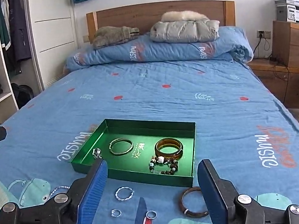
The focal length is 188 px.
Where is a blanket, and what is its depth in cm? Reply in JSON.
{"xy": [209, 100], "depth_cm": 76.4}
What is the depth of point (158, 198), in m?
0.360
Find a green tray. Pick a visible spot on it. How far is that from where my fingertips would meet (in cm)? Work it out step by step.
Where the fingertips would meet: at (154, 164), depth: about 12.9 cm
Green tray: at (180, 180), depth: about 37.5 cm
Forward = object depth - fingertip depth = 37.5 - 12.9 = 24.6 cm
Right of the fingertips: about 5.8 cm
Down from the fingertips: about 10.7 cm
Distance = sqrt(forward^2 + right^2 + down^2) = sqrt(24.6^2 + 5.8^2 + 10.7^2) = 27.4 cm
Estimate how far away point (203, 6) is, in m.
1.569
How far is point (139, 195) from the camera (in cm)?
37.0
